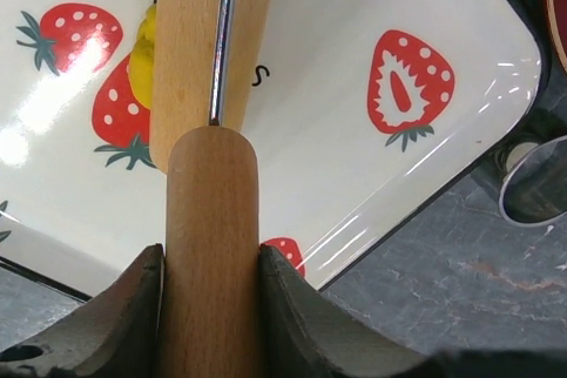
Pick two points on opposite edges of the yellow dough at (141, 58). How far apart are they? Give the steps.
Physical size ≈ 3.7 cm
Opposite edges: (139, 102), (144, 20)
Size in the image = sqrt((144 - 139)^2 + (102 - 20)^2) = 82 px
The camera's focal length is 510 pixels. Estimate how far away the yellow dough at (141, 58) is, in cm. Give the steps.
Depth = focal length * physical size / size in the image = 510 * 3.7 / 82 = 23.0 cm
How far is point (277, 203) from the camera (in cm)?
29.1
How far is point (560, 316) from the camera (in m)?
0.41
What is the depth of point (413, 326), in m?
0.39
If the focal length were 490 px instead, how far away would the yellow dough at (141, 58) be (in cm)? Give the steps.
Depth = focal length * physical size / size in the image = 490 * 3.7 / 82 = 22.1 cm
